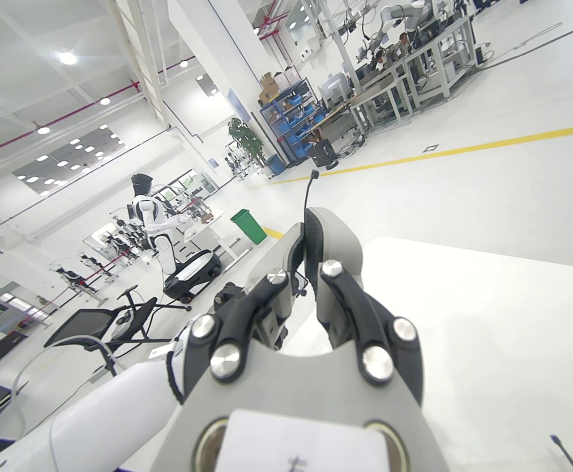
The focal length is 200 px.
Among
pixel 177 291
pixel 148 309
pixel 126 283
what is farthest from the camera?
pixel 126 283

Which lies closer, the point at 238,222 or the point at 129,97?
the point at 238,222

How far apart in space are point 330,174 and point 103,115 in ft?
22.03

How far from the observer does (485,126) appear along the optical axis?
75.72 inches

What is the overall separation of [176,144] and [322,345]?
7770 mm

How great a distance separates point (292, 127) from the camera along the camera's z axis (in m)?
4.72

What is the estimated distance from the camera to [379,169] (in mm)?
2497

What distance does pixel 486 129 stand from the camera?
186.7cm

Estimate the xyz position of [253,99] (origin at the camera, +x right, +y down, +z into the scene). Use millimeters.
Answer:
(-1190, -2868, 4668)

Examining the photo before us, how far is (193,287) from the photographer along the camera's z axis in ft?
8.17

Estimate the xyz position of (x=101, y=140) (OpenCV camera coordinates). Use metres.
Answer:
(-5.668, -2.269, 5.598)

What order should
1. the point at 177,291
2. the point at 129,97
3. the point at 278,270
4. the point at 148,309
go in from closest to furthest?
the point at 278,270 → the point at 148,309 → the point at 177,291 → the point at 129,97

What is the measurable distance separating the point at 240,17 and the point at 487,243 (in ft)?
19.88

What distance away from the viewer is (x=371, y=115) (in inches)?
152.30

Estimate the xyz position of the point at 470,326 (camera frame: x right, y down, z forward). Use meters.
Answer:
(0.247, 0.157, 0.297)

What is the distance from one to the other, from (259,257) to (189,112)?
6.38 meters

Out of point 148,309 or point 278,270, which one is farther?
point 148,309

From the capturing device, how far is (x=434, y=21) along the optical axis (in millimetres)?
2816

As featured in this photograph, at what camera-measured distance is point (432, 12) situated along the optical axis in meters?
2.78

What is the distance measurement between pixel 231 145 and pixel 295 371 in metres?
7.15

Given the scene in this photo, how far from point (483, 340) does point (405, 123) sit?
363.5 centimetres

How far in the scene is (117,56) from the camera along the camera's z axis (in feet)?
16.20

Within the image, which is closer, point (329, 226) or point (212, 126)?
point (329, 226)
